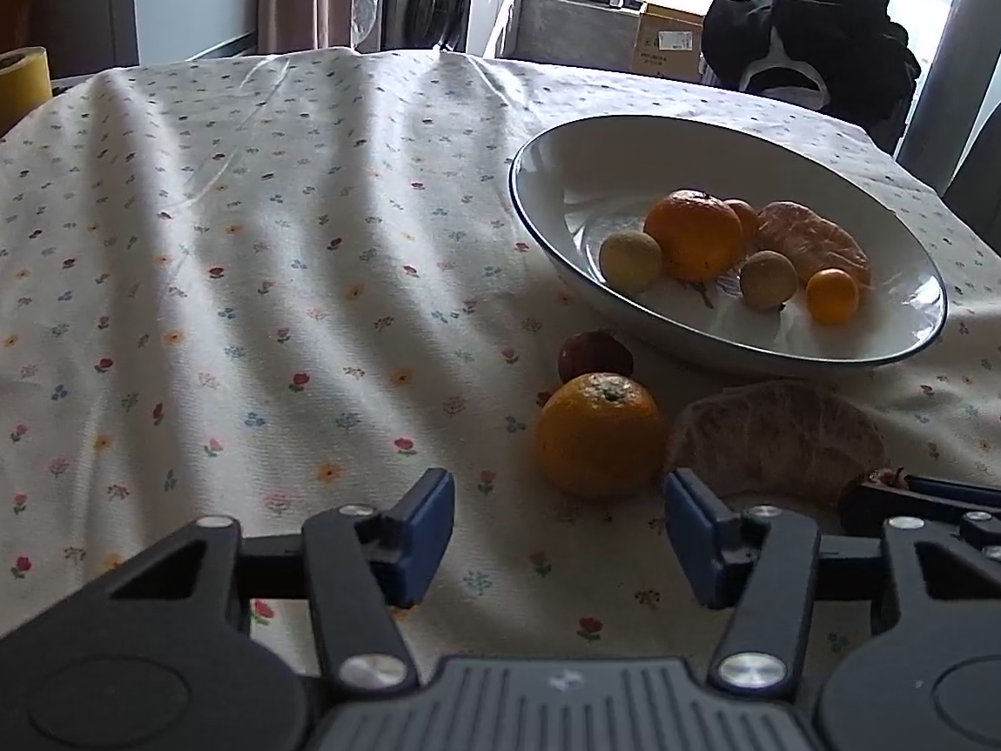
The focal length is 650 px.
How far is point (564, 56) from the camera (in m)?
2.730
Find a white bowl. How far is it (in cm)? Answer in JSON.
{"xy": [597, 165], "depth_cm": 32.5}
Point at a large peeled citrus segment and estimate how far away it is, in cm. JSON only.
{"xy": [780, 444], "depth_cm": 20.7}
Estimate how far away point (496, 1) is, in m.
2.303
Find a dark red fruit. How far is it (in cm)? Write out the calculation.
Location: (594, 355)
Endpoints: (557, 358), (630, 352)
Size in the image = √((630 - 557)² + (358 - 352)²) = 73 px
Actual size ≈ 2.5 cm
Distance = focal length × actual size / size in the image = 650 × 2.5 / 73 = 22.3 cm
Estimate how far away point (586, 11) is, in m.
2.574
